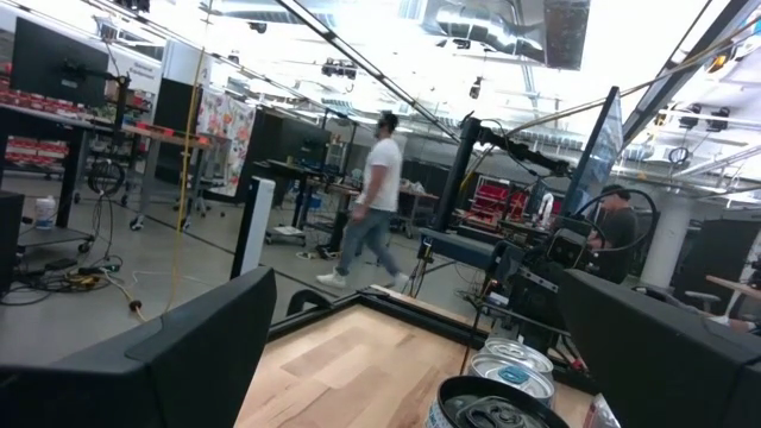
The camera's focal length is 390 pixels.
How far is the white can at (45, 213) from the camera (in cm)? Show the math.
Physical span ≈ 21.1 cm
Endpoints: (45, 197), (45, 228)
Span in pixels = 228 - 197 = 31 px
Distance = focal length × physical span / span in pixels = 390 × 21.1 / 31 = 265.5 cm
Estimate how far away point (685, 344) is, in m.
0.068
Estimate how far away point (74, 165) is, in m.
2.596
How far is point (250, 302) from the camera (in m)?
0.089
